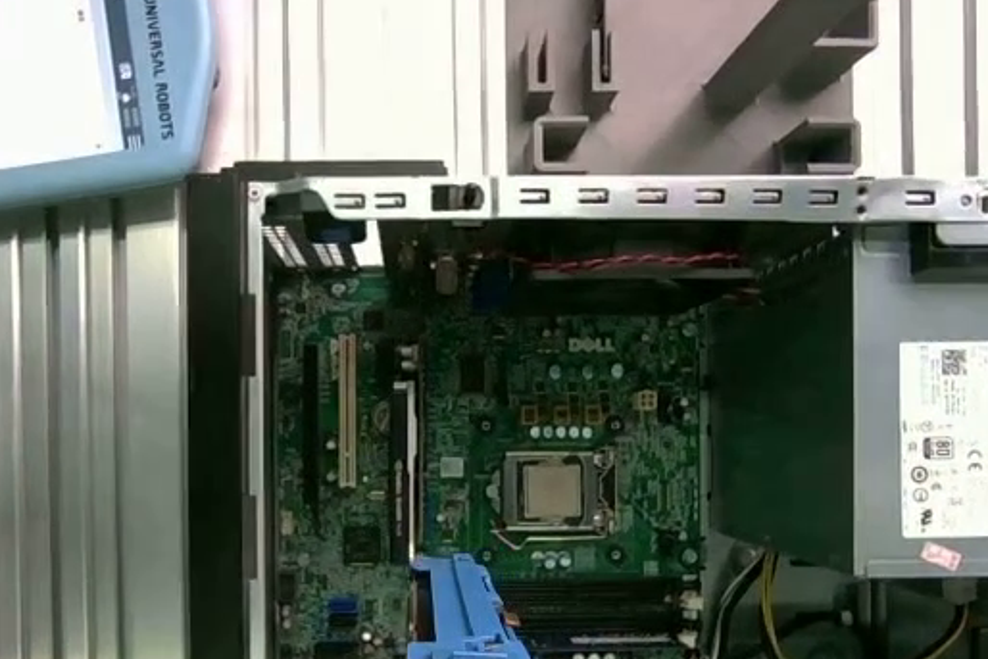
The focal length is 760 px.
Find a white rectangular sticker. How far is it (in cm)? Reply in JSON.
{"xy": [954, 390], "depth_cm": 29.8}
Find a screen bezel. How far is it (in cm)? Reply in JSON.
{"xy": [173, 35], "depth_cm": 41.0}
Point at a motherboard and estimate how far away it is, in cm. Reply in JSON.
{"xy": [523, 442], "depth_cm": 43.7}
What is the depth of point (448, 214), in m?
0.28
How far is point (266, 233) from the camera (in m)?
0.35
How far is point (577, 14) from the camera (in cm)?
44.4
